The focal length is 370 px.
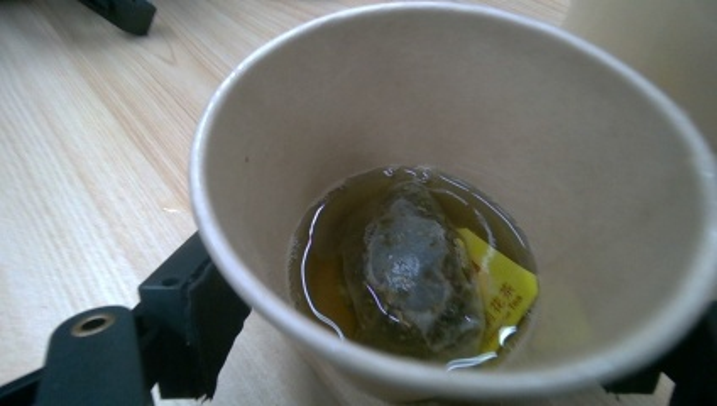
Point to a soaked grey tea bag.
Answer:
[415, 271]

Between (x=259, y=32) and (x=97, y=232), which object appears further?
(x=259, y=32)

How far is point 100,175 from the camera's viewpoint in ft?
0.522

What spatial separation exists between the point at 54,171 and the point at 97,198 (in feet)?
0.096

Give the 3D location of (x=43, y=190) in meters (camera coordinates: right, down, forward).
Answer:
(-0.133, -0.005, 0.154)

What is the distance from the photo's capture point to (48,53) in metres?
0.215

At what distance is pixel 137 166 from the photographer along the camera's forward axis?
0.530 ft

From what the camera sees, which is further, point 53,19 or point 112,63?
point 53,19

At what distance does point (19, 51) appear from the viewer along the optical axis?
0.216 metres

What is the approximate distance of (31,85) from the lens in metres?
0.197

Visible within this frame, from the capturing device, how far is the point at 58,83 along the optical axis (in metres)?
0.198

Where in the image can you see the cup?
(448, 203)

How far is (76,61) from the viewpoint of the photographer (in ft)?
0.691

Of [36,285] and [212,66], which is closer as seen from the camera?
[36,285]

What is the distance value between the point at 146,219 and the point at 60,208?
0.038 meters

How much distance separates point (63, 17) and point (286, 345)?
10.59 inches

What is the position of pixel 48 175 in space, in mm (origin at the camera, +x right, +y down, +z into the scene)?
(-135, -12, 159)

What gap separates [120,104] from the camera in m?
0.188
